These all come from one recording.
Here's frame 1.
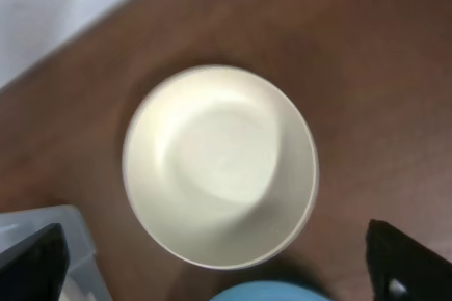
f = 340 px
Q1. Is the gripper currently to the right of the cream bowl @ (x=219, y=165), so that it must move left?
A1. no

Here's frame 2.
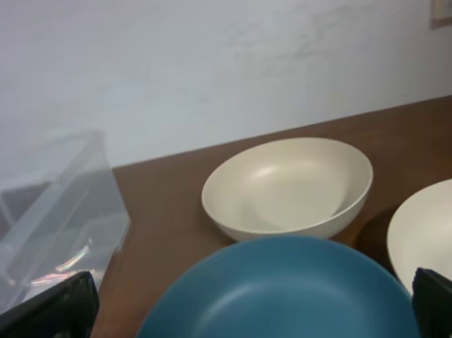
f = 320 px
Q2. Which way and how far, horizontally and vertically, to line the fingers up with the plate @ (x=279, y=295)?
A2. right 2.8 cm, then down 14.4 cm

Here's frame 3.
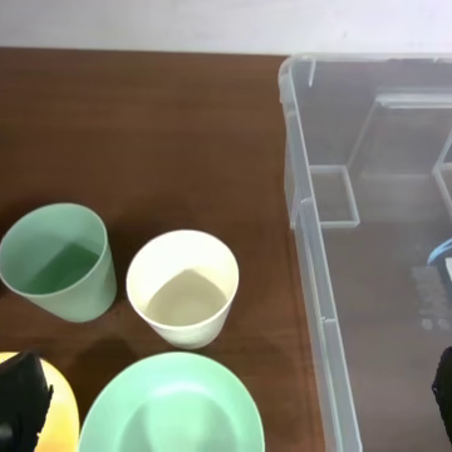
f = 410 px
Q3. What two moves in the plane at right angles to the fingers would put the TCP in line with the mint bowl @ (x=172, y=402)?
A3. left 5.6 cm, then down 18.9 cm

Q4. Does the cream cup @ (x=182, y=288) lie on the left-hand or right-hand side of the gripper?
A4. left

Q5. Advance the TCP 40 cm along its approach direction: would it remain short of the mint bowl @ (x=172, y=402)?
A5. no

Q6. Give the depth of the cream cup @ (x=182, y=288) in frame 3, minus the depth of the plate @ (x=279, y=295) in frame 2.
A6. 7.7 cm

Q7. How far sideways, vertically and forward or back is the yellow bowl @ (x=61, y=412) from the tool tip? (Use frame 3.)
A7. left 13.3 cm, then down 17.9 cm, then forward 13.4 cm

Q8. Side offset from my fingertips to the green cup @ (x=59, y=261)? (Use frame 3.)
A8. left 16.3 cm

